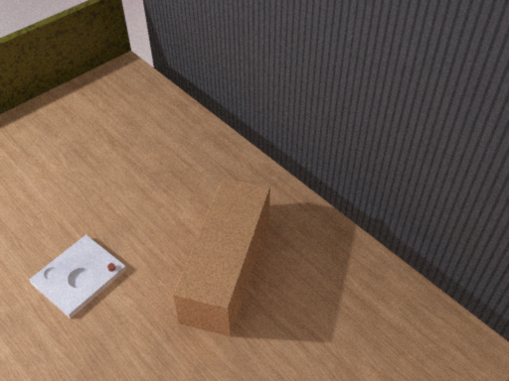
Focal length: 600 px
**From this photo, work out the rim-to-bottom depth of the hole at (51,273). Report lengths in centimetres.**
0.4

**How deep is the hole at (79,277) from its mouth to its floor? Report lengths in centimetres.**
0.9

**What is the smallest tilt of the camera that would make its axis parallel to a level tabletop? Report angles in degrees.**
49

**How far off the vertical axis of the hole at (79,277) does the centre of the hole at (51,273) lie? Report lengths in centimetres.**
5.3

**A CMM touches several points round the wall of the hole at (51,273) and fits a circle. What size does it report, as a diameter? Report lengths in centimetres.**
2.6

